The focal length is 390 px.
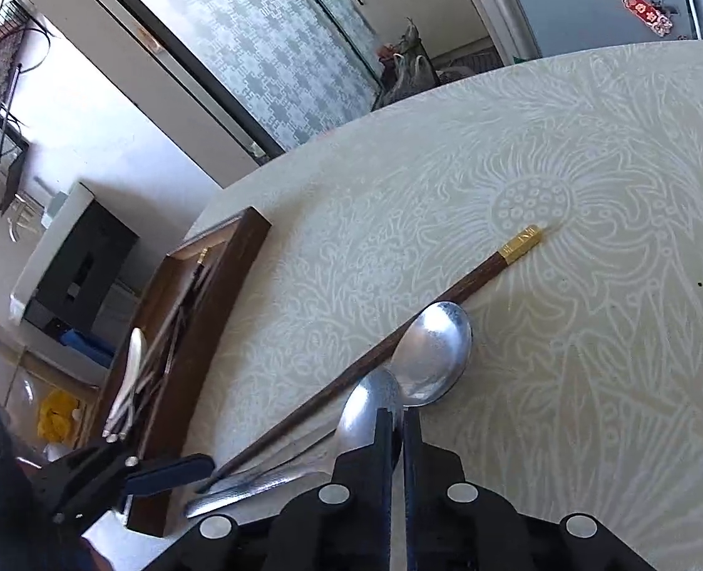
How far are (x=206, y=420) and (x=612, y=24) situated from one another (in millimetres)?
889

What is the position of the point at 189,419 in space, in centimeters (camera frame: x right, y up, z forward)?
(-12.3, -9.6, 25.5)

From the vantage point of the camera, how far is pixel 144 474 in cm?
17.0

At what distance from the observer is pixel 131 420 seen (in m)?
0.281

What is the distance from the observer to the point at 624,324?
119 mm

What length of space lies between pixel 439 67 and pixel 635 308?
212.0cm

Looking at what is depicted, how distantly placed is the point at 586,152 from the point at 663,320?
0.376 ft

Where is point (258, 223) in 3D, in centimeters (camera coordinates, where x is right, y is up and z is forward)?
(-8.5, 5.7, 34.1)

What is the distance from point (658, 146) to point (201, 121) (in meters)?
0.856

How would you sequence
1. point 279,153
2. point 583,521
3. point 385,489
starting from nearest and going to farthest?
point 583,521, point 385,489, point 279,153

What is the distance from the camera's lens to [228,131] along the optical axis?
838 mm

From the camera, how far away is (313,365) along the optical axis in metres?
0.210

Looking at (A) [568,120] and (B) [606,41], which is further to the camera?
(B) [606,41]

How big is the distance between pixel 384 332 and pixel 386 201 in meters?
0.106

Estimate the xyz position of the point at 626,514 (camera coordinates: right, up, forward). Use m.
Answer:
(0.086, -0.072, 0.082)

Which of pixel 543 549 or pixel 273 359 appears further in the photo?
pixel 273 359

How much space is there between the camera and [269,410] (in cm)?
21.1

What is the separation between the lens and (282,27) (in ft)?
3.746

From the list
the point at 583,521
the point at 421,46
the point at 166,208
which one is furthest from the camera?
the point at 421,46

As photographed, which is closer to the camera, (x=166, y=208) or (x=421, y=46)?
(x=166, y=208)

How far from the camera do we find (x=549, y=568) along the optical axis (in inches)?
2.21

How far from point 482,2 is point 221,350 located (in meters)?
1.172

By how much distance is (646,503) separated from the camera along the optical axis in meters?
0.080
